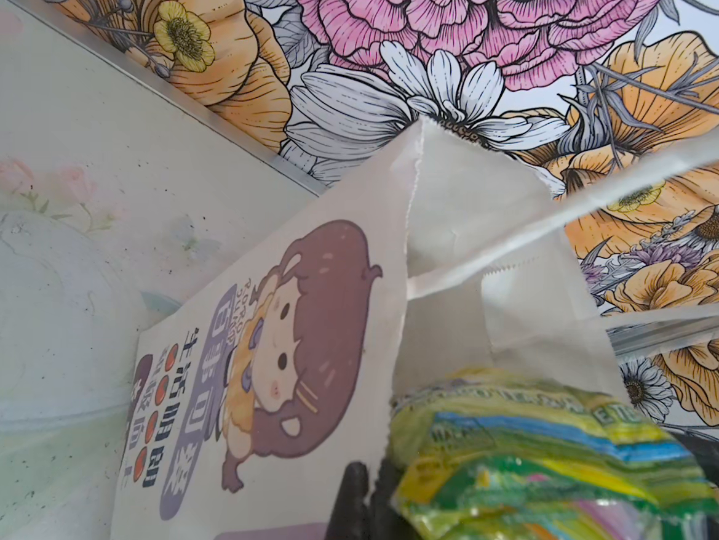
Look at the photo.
est. distance pixel (668, 281) to pixel (148, 386) (mm):
728
farther object (pixel (668, 281) | pixel (512, 534)):
pixel (668, 281)
pixel (680, 389) observed depth (mm):
697
lens-to-pixel (339, 32) distance (mm):
382
camera depth of pixel (527, 113) (mm):
429
closer to camera (pixel (148, 386) vs pixel (309, 375)):
pixel (309, 375)
distance between pixel (680, 389) and pixel (339, 32) (mm):
761
